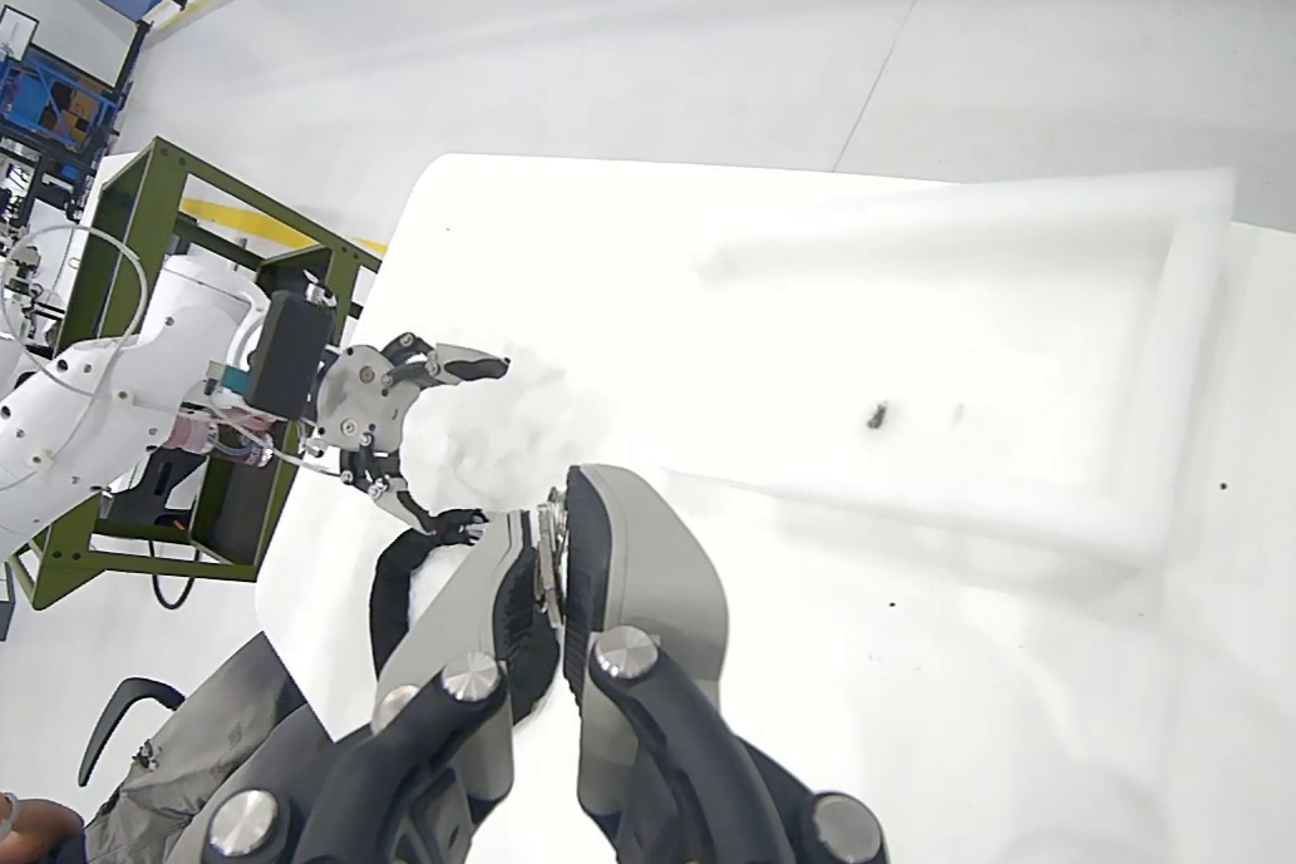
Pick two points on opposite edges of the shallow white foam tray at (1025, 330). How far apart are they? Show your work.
Physical size: about 16.4 cm
Edges: (909, 520), (972, 185)
Apparent size = sqrt((972 - 909)^2 + (520 - 185)^2) = 341 px
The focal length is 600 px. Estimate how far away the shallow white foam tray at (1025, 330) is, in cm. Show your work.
Depth = focal length * physical size / apparent size = 600 * 16.4 / 341 = 28.9 cm
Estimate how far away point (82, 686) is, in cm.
296.8
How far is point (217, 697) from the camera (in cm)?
91.3
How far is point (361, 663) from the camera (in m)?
0.590
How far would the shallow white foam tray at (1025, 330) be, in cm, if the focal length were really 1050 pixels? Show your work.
Depth = focal length * physical size / apparent size = 1050 * 16.4 / 341 = 50.5 cm
